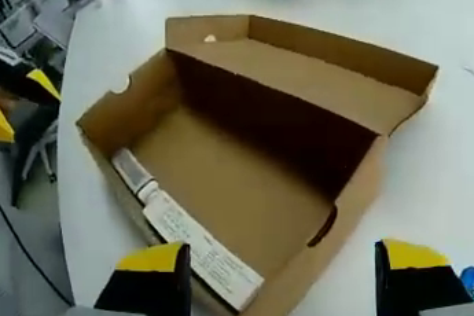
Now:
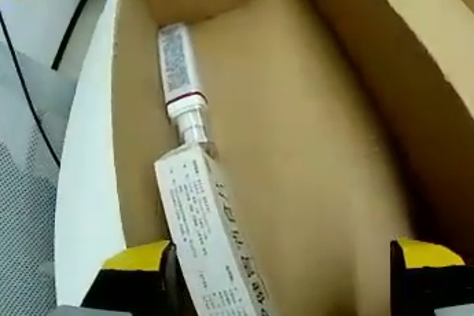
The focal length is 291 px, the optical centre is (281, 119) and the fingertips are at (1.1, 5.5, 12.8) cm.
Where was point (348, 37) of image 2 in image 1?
[236, 116]
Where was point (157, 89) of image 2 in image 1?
[126, 187]
